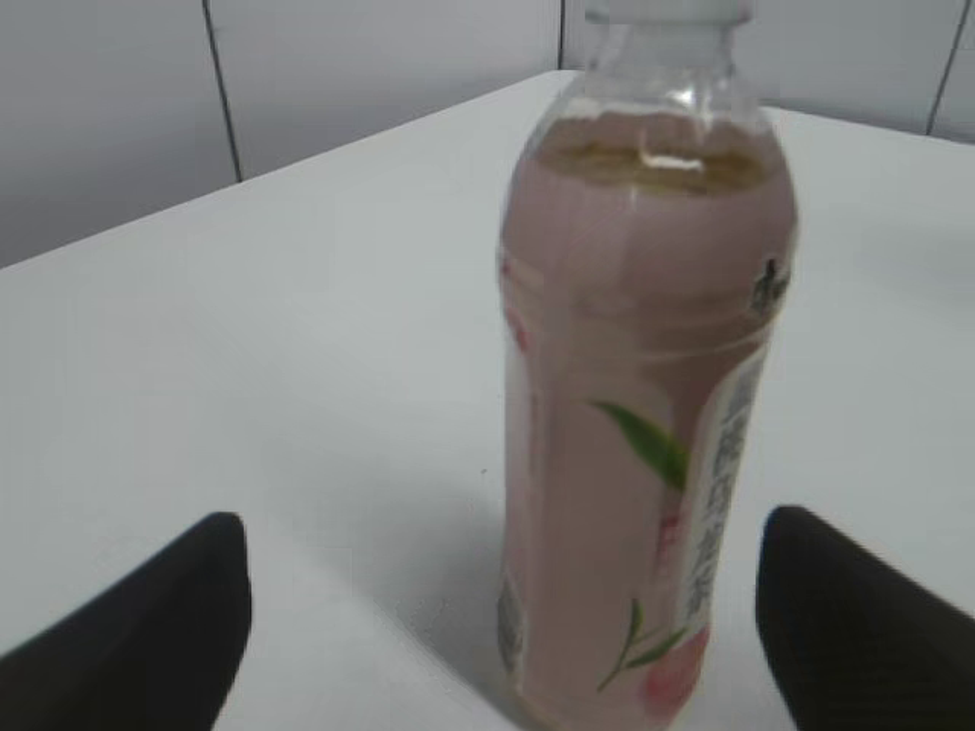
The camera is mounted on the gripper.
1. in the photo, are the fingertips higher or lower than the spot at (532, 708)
The fingertips are higher in the photo.
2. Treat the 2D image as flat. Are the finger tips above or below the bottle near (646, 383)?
The finger tips appear below the bottle near (646, 383) in the 2D image.
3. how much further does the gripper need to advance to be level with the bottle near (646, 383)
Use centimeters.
Estimated 3.5 cm.
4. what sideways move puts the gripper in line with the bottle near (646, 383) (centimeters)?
2.8 cm to the right or so.
